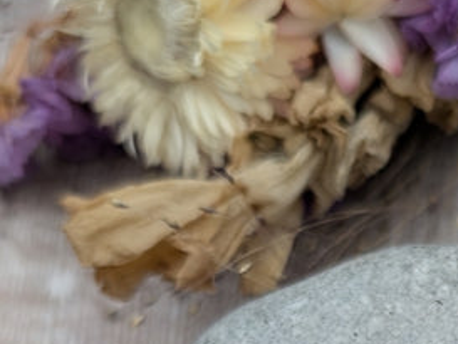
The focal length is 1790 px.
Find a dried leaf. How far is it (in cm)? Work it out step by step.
Pixel: (160, 232)
Endpoints: (71, 242), (255, 222)
Apparent size = √((255 - 71)² + (242 - 222)²) = 185 px
Real size ≈ 2.2 cm
Distance from the camera = focal length · real size / apparent size = 1790 · 2.2 / 185 = 21.3 cm
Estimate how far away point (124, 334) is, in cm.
23.5
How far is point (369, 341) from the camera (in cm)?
20.1
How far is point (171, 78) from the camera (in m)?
0.207
